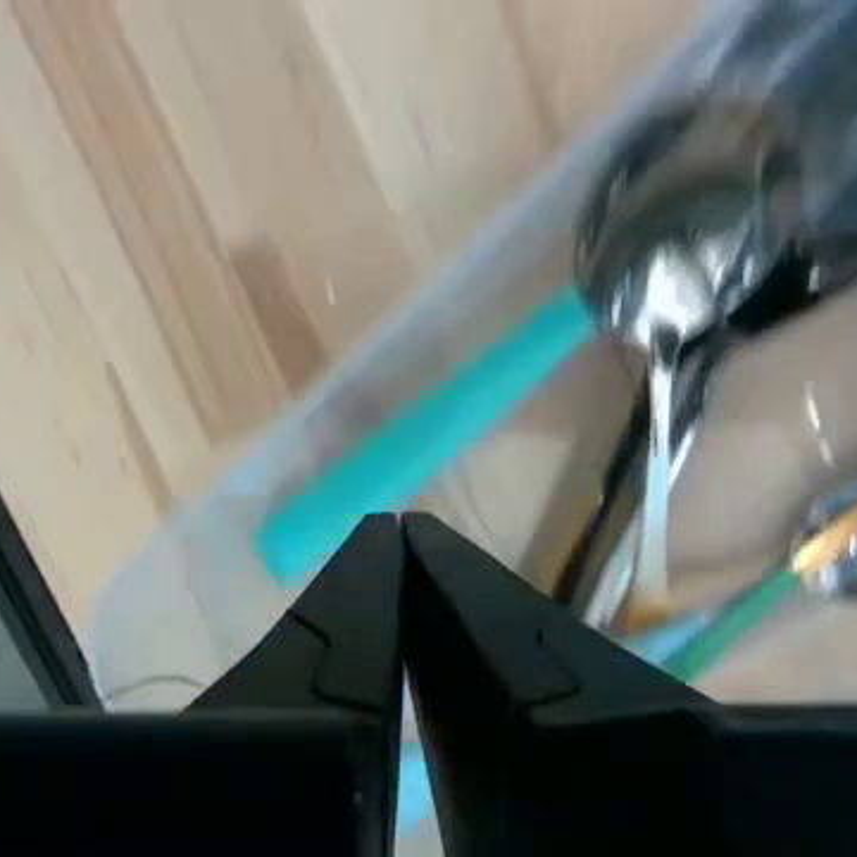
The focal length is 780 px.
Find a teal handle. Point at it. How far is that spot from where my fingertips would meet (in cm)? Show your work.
Where the fingertips would meet: at (414, 557), depth ≈ 10.9 cm
Teal handle: at (372, 479), depth ≈ 18.5 cm
Forward = object depth − fingertip depth = 18.5 − 10.9 = 7.6 cm
Right of the fingertips ≈ -0.3 cm
Down from the fingertips ≈ -0.5 cm
Distance = √(forward² + right² + down²) = √(7.6² + (-0.3)² + (-0.5)²) = 7.6 cm
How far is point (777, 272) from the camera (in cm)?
13.3
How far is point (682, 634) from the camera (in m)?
0.198
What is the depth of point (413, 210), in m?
0.193
